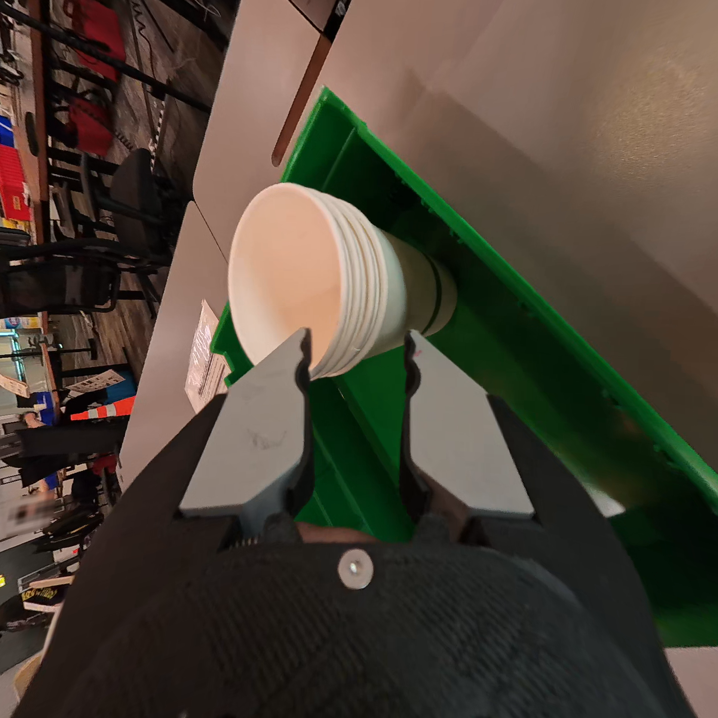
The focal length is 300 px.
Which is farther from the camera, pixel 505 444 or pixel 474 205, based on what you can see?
pixel 474 205

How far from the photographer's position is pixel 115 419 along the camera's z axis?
2976 mm

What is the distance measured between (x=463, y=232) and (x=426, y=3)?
0.729 feet

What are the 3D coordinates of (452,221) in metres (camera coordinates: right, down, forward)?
(0.036, -0.053, 0.117)

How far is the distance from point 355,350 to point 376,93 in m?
0.238

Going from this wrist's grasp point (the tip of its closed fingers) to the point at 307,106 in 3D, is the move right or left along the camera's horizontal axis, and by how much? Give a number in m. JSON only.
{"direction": "left", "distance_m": 0.050}

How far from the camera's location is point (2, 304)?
1864 millimetres

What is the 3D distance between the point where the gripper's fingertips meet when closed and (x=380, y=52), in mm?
244

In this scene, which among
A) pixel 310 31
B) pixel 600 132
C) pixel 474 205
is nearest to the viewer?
pixel 600 132

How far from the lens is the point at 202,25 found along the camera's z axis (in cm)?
163.2

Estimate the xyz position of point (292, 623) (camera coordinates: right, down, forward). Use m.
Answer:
(-0.010, 0.039, 0.044)

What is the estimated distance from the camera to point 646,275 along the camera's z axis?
15.7cm

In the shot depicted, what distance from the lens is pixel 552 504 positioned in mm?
63

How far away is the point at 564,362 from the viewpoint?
182mm

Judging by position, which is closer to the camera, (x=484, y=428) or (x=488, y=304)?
(x=484, y=428)

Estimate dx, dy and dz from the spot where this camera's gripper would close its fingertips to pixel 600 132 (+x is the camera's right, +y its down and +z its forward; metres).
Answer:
(0.130, -0.107, 0.008)

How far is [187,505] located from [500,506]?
6.5 cm

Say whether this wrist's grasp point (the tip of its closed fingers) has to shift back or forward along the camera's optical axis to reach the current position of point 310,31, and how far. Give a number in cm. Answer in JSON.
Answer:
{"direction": "forward", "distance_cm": 12.8}

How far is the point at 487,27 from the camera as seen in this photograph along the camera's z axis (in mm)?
188

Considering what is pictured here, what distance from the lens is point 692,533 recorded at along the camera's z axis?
156 mm

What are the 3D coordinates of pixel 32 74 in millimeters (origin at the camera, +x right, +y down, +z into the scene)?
(-1487, -1294, 1372)

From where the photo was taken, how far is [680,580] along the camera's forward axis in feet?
0.461

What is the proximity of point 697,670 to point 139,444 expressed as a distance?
111.0 centimetres

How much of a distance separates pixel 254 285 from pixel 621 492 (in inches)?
9.40

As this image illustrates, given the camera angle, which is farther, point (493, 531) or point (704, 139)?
point (704, 139)

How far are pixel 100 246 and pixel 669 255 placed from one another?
178.3cm

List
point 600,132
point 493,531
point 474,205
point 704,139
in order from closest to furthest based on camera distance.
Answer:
point 493,531 → point 704,139 → point 600,132 → point 474,205
